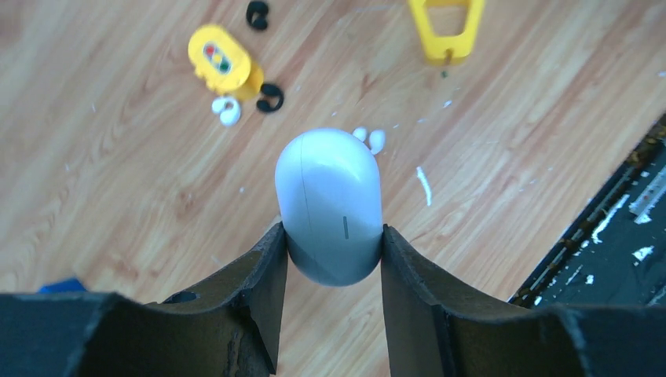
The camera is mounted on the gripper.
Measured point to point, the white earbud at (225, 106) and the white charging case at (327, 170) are 22.6 cm apart.
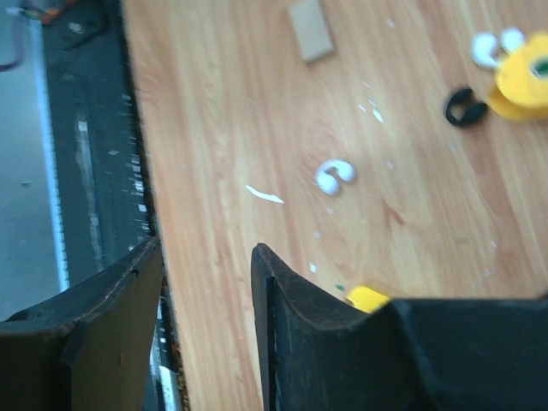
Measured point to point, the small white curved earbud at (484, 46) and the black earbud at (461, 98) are 3.4 cm apart.
